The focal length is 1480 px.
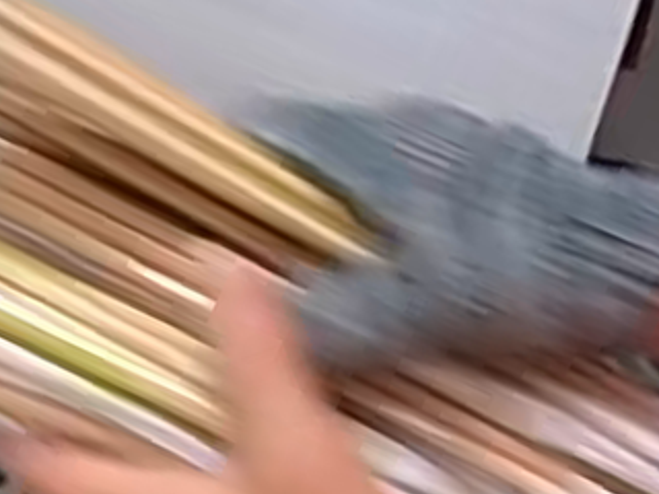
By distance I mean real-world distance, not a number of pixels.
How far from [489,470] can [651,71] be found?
54.4 cm

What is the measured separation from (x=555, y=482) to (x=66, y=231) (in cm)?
14.2

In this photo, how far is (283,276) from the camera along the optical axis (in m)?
0.383

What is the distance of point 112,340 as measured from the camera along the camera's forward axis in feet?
1.235

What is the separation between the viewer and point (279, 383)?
350 mm

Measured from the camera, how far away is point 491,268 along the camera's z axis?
1.168 ft

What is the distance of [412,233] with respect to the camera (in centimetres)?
36.4

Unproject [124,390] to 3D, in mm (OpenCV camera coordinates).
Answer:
(-51, 36, 369)

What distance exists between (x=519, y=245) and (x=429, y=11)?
0.137 m

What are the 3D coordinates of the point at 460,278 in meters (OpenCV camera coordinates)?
(0.031, 0.008, 0.355)

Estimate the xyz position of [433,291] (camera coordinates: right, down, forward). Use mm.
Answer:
(25, 11, 355)

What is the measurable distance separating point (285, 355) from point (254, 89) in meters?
0.142

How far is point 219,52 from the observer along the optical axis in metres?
0.477

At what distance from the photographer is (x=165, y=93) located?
1.250 ft

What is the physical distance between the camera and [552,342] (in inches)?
14.31

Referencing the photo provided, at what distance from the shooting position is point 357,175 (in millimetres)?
378
